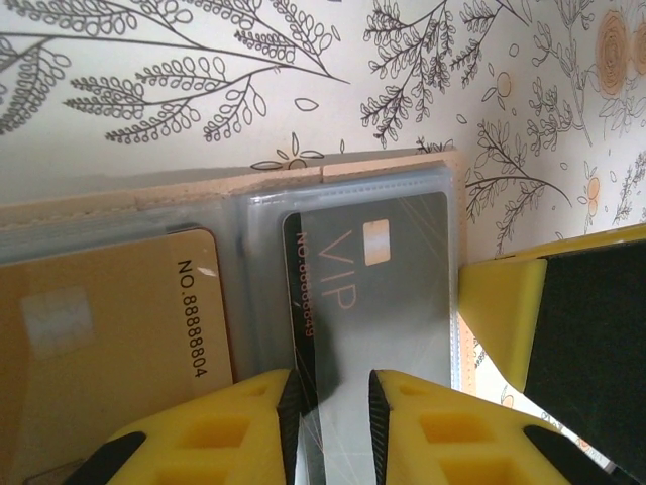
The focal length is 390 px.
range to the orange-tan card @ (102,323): 67 millimetres
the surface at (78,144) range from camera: 70 millimetres
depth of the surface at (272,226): 86 millimetres
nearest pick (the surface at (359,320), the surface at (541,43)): the surface at (359,320)
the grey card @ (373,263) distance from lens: 101 millimetres
